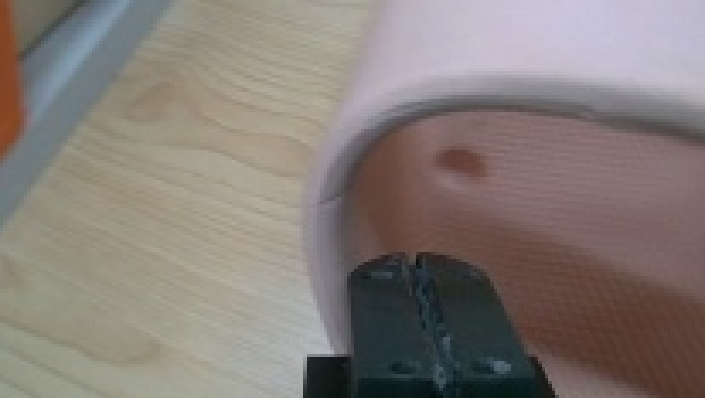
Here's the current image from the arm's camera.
[INFO] point (635, 331) or point (257, 216) farther away: Point (257, 216)
[INFO] point (648, 335) camera range: 5.4 inches
[INFO] farther from viewpoint point (560, 331) vs point (475, 144): Point (475, 144)
[INFO] true distance point (475, 144) to point (635, 331): 2.1 inches
[INFO] closest between point (114, 90) and point (168, 382): Point (168, 382)
[INFO] point-to-point distance point (168, 382)–point (114, 90): 3.6 inches
